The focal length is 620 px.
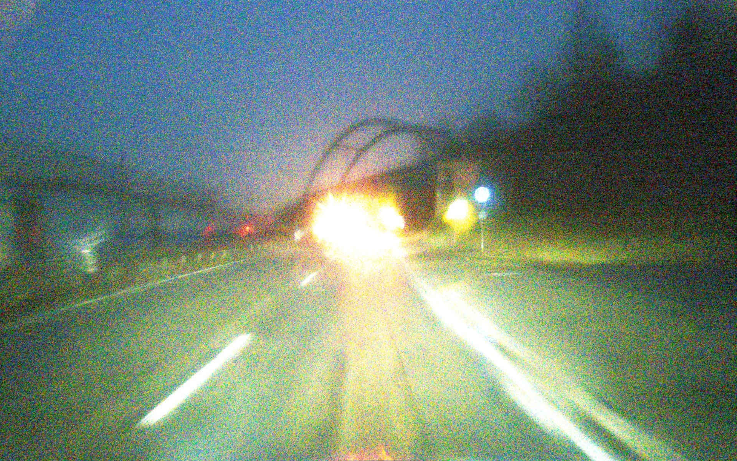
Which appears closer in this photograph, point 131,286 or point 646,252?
point 131,286

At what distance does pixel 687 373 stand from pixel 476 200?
72.3 feet

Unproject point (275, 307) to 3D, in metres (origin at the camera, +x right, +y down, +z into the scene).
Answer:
(-2.05, 1.59, 12.79)

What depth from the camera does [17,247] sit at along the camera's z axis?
140 feet

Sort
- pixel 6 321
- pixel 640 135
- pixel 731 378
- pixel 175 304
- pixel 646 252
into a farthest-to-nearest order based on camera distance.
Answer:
pixel 640 135 > pixel 646 252 > pixel 175 304 > pixel 6 321 > pixel 731 378

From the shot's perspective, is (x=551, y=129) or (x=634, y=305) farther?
(x=551, y=129)

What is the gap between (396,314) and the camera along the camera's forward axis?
38.5 feet

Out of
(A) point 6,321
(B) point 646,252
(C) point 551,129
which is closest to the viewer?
(A) point 6,321

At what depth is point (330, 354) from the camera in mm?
7929

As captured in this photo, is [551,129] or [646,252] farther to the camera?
[551,129]

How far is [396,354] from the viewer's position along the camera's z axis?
8.07 m

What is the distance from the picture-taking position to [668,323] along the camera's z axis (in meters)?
8.82

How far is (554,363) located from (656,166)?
62.7 feet

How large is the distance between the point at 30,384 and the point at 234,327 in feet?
12.5

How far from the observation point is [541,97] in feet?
131

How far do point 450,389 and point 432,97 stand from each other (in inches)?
1215

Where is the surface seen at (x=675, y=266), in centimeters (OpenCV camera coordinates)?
(813, 103, 1675)

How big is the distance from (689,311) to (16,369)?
358 inches

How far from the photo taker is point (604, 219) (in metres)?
23.8

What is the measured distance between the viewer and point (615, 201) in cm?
2584

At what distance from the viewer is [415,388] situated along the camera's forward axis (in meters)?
6.32

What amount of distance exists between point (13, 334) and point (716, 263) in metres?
16.2

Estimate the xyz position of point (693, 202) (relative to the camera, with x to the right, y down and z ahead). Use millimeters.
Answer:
(10904, -799, 21162)
